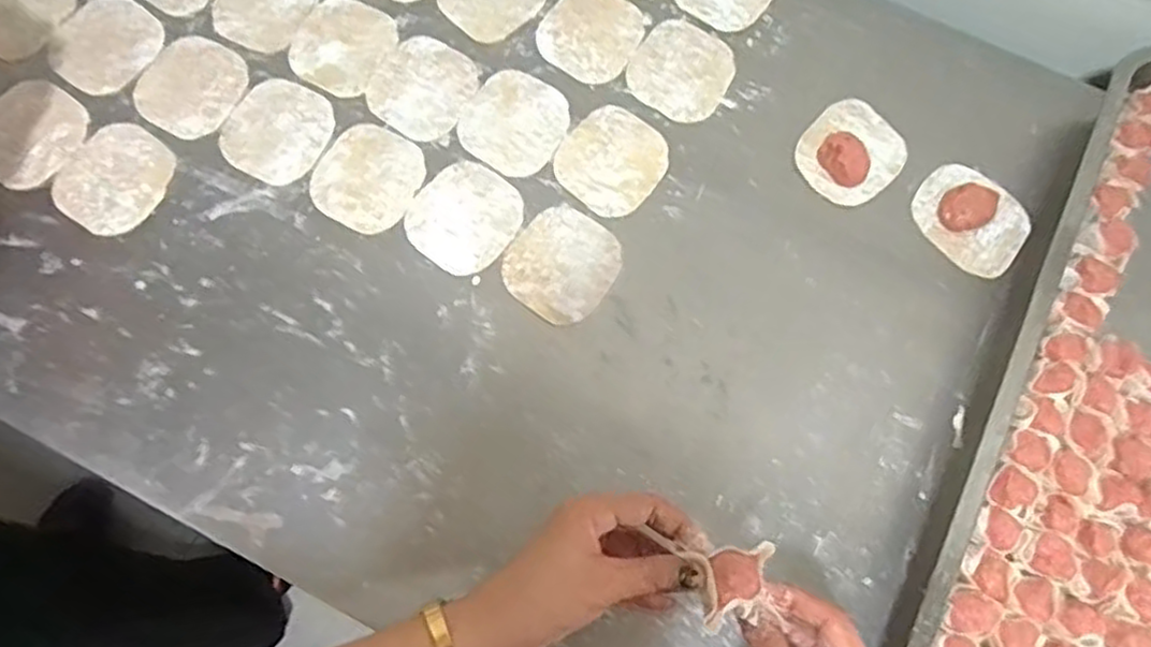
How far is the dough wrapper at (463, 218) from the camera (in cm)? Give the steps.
Endpoints: (498, 174), (430, 261)
True size ≈ 8.1 cm
Apparent size = √((498 - 430)² + (261 - 174)²) = 110 px
Focal length ≈ 760 px
Depth = focal length × true size / apparent size = 760 × 8.1 / 110 = 56.0 cm
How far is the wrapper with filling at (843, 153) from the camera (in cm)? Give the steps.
Endpoints: (813, 190), (885, 119)
True size ≈ 7.6 cm
Apparent size = √((885 - 813)² + (190 - 119)²) = 101 px
Depth = focal length × true size / apparent size = 760 × 7.6 / 101 = 57.2 cm
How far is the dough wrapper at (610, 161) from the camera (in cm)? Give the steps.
Endpoints: (644, 121), (578, 200)
True size ≈ 7.8 cm
Apparent size = √((644 - 578)² + (200 - 121)²) = 103 px
Depth = focal length × true size / apparent size = 760 × 7.8 / 103 = 57.6 cm
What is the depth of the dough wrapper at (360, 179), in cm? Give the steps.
Endpoints: (394, 133), (340, 224)
True size ≈ 7.9 cm
Apparent size = √((394 - 340)² + (224 - 133)²) = 106 px
Depth = focal length × true size / apparent size = 760 × 7.9 / 106 = 56.6 cm
